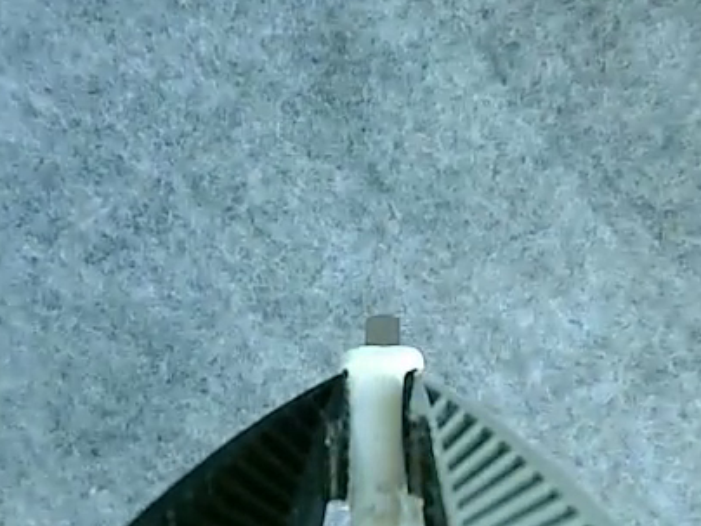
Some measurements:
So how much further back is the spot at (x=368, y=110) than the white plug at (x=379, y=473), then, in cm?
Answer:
4.0
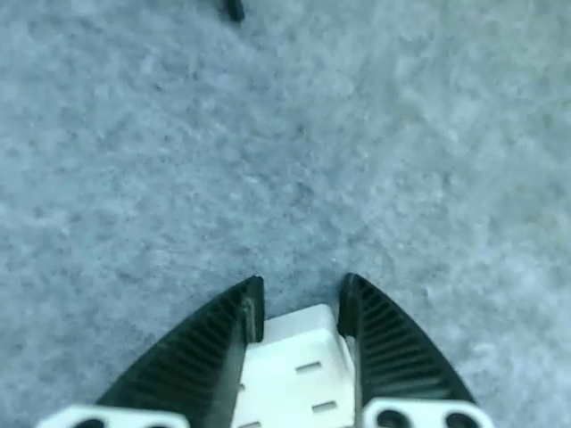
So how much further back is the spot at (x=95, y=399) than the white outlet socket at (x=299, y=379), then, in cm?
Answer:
2.0
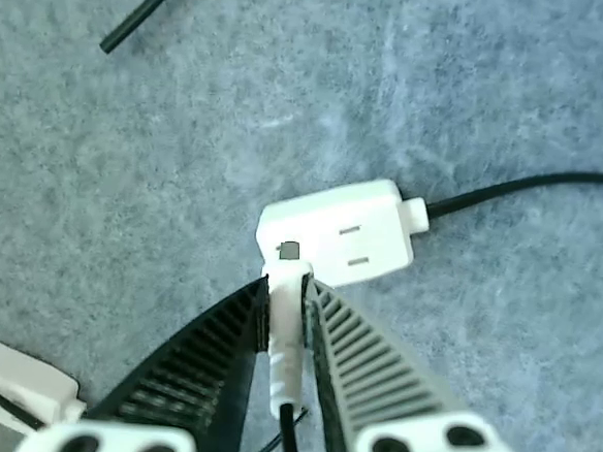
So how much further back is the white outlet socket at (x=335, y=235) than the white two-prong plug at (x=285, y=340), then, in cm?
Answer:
2.3
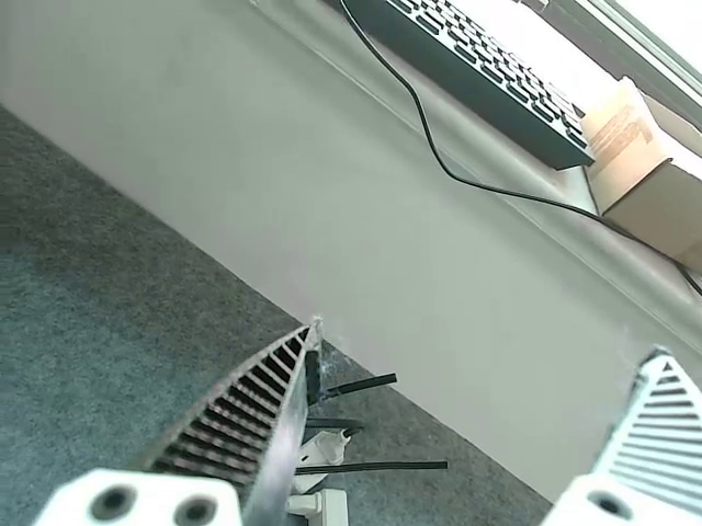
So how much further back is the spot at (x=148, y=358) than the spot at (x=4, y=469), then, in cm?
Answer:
9.0
